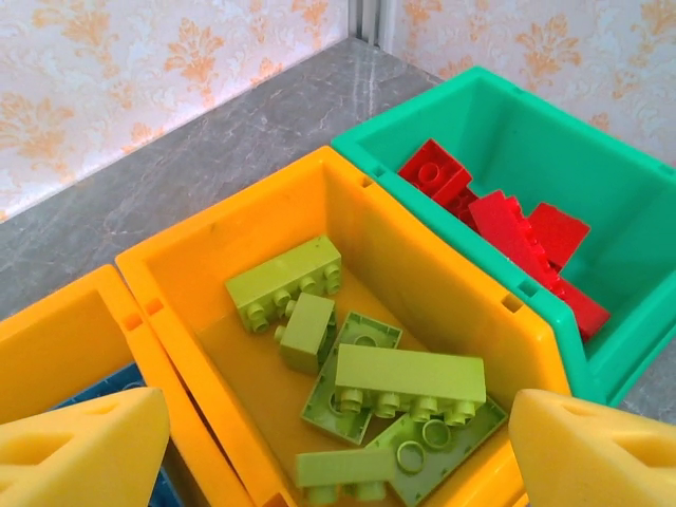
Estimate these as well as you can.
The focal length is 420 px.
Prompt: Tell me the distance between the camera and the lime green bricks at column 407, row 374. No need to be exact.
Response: I'd say 178 millimeters.

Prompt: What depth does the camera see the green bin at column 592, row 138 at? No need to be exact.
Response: Roughly 222 millimeters from the viewpoint.

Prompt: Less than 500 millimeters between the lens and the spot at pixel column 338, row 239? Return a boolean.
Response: True

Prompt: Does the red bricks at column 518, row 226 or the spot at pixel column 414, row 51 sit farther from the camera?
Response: The spot at pixel column 414, row 51 is more distant.

